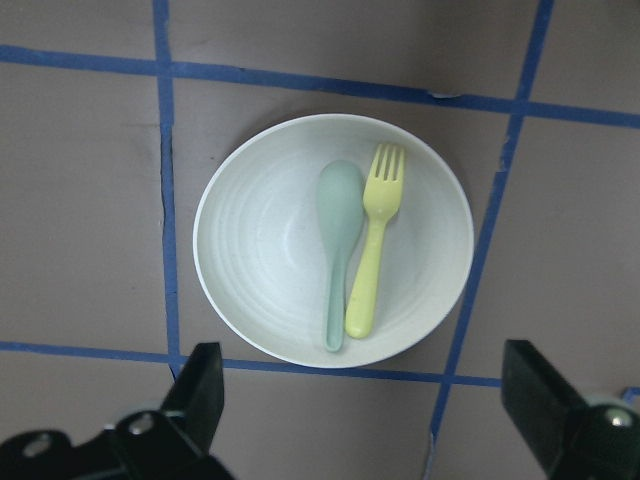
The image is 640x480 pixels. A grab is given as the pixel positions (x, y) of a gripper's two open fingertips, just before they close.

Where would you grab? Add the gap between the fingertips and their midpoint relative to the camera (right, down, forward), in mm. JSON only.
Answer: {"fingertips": [[309, 243], [397, 235]], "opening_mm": 66, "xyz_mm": [19, 1, 350]}

